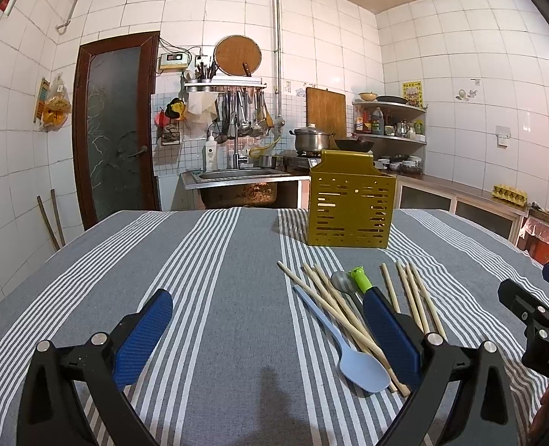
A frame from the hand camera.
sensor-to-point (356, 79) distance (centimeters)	189.9
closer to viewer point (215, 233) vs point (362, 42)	point (215, 233)
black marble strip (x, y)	Not in this picture.
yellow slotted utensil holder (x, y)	(351, 209)
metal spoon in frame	YES.
